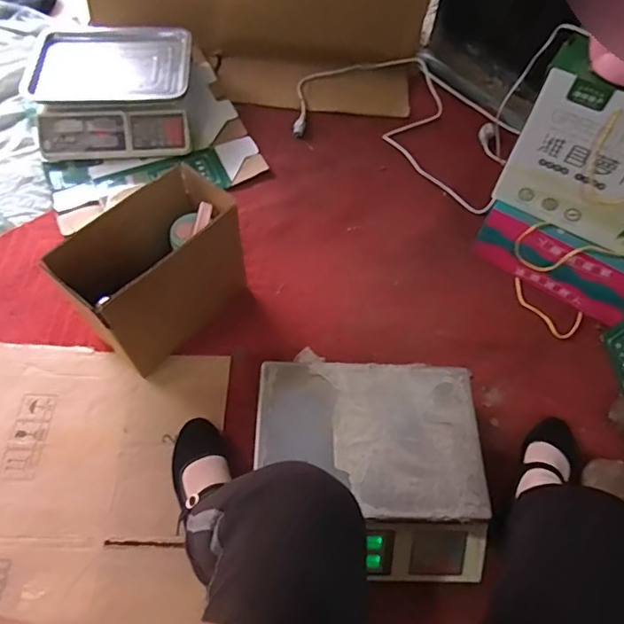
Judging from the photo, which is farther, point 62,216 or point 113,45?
point 113,45

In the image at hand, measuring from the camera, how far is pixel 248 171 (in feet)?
3.746

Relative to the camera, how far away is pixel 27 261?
100.1 centimetres

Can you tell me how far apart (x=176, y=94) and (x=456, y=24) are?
2.535ft

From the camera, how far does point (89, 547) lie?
742mm

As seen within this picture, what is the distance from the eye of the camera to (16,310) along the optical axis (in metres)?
0.957

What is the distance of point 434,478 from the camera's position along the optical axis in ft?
2.364

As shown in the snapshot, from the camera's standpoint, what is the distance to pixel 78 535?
749 millimetres

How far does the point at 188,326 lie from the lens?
0.895m

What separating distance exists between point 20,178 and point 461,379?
104.9 centimetres

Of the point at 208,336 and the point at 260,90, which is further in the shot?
the point at 260,90

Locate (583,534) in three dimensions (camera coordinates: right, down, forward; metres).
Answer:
(0.245, 0.201, 0.452)

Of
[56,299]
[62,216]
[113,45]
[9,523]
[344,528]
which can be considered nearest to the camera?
[344,528]

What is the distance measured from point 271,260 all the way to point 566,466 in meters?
0.647

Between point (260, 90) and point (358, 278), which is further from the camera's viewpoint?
point (260, 90)

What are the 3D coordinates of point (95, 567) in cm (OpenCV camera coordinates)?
(-31.6, 37.2, 72.9)

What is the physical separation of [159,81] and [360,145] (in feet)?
1.623

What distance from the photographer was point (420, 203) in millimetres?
1151

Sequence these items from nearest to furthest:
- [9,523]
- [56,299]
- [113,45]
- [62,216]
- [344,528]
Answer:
1. [344,528]
2. [9,523]
3. [56,299]
4. [62,216]
5. [113,45]

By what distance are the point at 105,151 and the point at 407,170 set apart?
0.708 meters

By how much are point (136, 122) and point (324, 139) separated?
1.446 feet

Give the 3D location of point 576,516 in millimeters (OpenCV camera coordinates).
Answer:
(244, 188, 461)

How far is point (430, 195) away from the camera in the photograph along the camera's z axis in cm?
116.2
